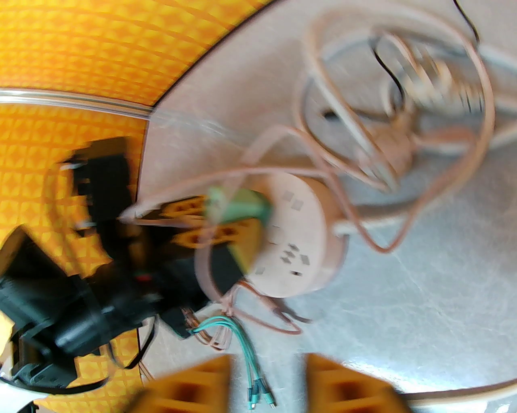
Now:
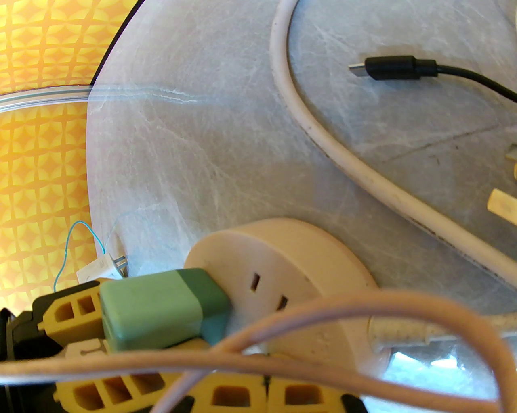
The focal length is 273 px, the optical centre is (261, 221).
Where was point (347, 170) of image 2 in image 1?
[315, 154]
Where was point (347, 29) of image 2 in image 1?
[323, 98]
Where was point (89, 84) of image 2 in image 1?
[151, 105]
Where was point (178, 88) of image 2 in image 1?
[240, 119]
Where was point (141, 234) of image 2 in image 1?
hidden
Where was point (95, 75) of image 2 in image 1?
[159, 99]
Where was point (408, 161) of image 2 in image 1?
[338, 150]
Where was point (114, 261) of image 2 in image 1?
hidden
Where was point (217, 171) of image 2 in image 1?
[259, 163]
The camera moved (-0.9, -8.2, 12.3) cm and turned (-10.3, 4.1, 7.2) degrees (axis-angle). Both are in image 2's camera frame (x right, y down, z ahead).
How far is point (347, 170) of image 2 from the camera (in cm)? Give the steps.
In image 1: (315, 154)
Lens distortion: small
Corrected for the turn = (315, 154) rotated by (10.3, -4.1, -7.2) degrees = (285, 95)
Shift in y = 95 - 170 = -75 px
Pixels from centre = 95 - 221 = -126 px
Depth = (focal length * move down - pixels from centre * move ahead) / shift = (273 * (-8.2) - (-126) * 12.3) / (-75) = (-2238.6 - (-1549.8)) / (-75) = -688.8 / (-75) = 9.2 cm
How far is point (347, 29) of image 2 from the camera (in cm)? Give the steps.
In image 1: (323, 98)
Lens distortion: too large to triangulate
Estimated depth ~ 7.7 cm
